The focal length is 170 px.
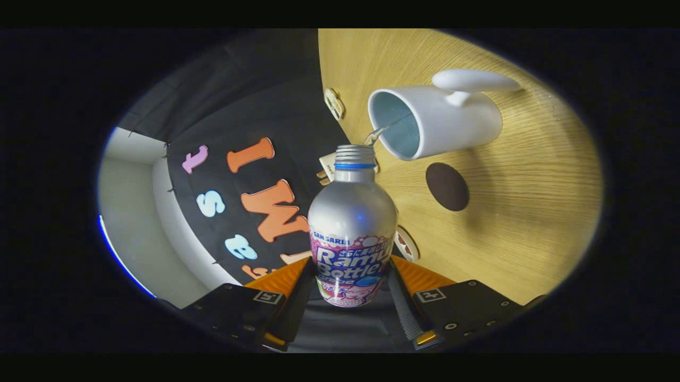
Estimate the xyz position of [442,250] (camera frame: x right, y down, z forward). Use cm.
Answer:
(24.2, 14.7, 36.1)

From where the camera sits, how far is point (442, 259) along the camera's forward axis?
1.240 feet

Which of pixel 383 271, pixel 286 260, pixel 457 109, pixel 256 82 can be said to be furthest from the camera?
pixel 286 260

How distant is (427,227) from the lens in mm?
401

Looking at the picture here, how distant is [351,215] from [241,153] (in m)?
0.981

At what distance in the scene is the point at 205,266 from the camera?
3.746 feet

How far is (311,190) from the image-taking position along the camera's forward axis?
93.4 cm

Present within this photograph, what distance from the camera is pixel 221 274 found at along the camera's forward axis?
1156mm

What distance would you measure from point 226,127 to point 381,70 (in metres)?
0.969

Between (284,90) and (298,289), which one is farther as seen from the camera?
(284,90)

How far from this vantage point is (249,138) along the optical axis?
2.675 feet

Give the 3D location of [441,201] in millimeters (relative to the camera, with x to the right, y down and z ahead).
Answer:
(178, 7, 284)

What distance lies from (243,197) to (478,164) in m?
1.049

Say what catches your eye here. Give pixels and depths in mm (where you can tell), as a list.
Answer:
- silver metal bottle (351, 212): 101 mm
- light wooden table (521, 222)
- clear thin stream (377, 133)
- dark brown round coaster (447, 187): 247 mm
- white ceramic cup (451, 124): 95 mm

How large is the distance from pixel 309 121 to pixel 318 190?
0.442m

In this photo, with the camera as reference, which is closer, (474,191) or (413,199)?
(474,191)

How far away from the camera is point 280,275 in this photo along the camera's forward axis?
0.352 ft

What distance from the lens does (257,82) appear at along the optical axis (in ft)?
2.301
